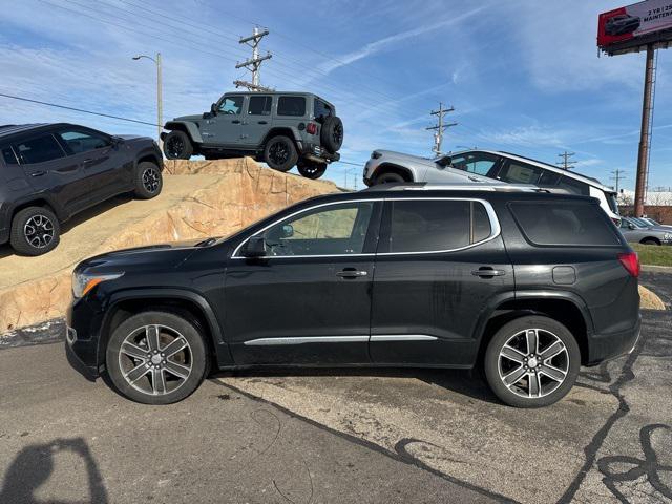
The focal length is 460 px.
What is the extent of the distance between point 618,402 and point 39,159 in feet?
26.5

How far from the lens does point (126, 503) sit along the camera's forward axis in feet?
8.37

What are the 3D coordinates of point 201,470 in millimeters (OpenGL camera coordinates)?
(-830, -1346, -2846)

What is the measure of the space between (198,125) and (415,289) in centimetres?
1028

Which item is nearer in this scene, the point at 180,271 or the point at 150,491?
the point at 150,491

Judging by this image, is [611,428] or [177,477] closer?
[177,477]

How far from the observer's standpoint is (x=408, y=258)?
3656 mm

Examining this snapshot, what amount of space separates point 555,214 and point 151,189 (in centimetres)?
807

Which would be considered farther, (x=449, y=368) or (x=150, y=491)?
(x=449, y=368)

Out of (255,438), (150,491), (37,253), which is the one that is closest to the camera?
(150,491)

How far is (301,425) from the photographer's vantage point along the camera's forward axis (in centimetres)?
340

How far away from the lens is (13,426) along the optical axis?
3.41 m

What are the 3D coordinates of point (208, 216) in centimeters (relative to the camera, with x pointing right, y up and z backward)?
(-277, 76, -1006)

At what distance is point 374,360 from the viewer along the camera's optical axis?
3697mm

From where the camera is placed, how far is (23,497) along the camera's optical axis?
8.52 feet

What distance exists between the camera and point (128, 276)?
3619mm

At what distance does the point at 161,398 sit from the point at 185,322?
0.65 metres

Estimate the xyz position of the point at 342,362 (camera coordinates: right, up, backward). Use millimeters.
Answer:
(55, -888, -3711)

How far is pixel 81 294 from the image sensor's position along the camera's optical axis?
12.2ft

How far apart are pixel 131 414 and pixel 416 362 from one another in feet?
7.42

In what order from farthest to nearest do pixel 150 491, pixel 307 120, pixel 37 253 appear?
pixel 307 120, pixel 37 253, pixel 150 491

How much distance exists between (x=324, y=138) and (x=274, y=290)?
8.26m

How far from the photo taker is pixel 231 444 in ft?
10.3
